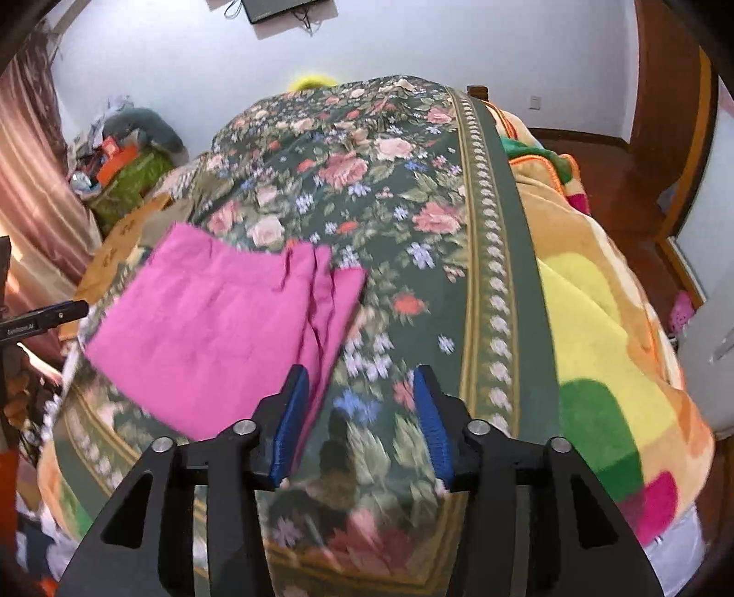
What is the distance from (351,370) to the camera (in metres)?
0.17

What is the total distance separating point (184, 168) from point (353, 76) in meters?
0.95

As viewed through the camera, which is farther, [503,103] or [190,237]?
[503,103]

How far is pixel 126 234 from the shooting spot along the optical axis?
643mm

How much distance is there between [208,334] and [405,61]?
1.57 metres

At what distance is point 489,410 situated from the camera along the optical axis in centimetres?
14.3

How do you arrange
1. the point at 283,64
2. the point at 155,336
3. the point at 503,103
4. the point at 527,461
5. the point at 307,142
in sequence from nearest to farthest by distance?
the point at 527,461 → the point at 155,336 → the point at 307,142 → the point at 283,64 → the point at 503,103

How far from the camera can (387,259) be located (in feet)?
0.76

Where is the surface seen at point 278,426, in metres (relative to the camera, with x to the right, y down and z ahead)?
(-0.026, 0.039, 0.077)

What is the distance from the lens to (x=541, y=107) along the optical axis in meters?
1.20

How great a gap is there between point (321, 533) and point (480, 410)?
10.6 cm

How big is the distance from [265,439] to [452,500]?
0.313 feet

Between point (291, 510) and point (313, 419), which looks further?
point (313, 419)

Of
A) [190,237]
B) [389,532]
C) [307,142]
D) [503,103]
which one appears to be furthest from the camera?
[503,103]

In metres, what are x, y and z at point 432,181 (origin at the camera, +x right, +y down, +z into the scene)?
(0.075, -0.133, 0.300)

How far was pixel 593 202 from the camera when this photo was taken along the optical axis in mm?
993

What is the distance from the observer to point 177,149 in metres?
1.32

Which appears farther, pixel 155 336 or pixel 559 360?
pixel 155 336

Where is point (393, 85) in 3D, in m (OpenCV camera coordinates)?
(0.060, -0.467, 0.496)

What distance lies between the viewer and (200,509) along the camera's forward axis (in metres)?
0.10

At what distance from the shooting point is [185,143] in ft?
4.36

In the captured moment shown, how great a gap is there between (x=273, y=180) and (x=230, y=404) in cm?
32.3
